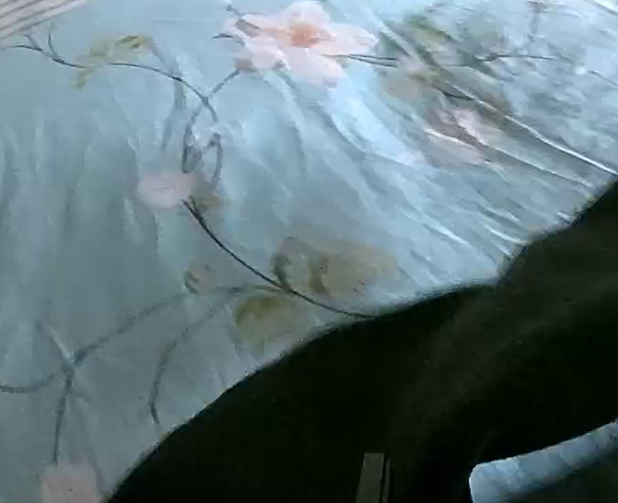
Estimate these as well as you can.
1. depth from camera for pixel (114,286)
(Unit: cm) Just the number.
28.7
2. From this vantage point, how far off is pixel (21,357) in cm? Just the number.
26.5
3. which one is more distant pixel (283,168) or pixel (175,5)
pixel (175,5)
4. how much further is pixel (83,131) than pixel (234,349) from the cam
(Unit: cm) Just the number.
12.1
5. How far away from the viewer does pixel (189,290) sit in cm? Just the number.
27.8
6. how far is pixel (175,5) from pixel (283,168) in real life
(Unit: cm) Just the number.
23.1
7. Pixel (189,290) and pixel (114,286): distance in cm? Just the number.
4.4
